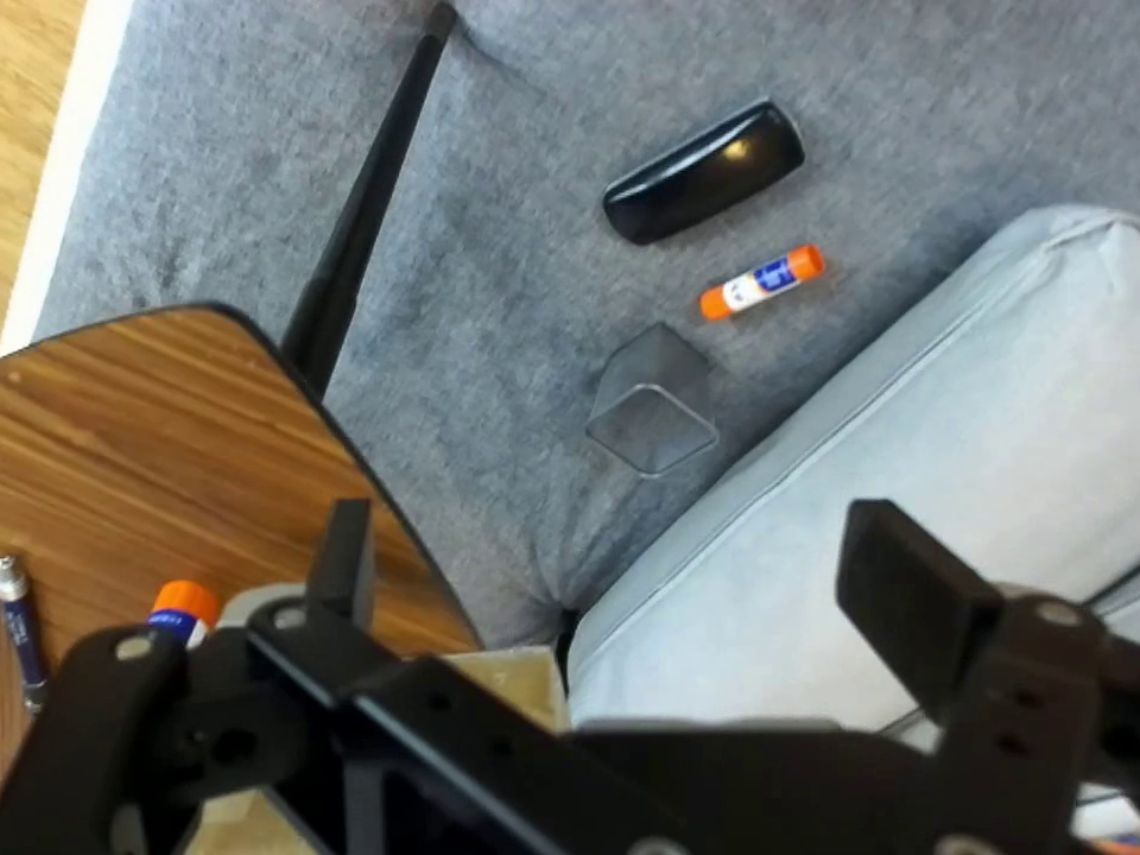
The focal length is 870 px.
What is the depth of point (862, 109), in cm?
65.3
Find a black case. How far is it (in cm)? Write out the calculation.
Location: (704, 172)
Edges: (685, 144), (722, 211)
Size in the image = sqrt((722 - 685)**2 + (211 - 144)**2) = 77 px
Actual size ~ 6.0 cm
Depth = focal length * actual size / size in the image = 870 * 6.0 / 77 = 67.8 cm
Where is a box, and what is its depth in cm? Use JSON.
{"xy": [521, 681], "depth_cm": 37.9}
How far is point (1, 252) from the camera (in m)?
1.373
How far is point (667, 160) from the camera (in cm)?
69.2
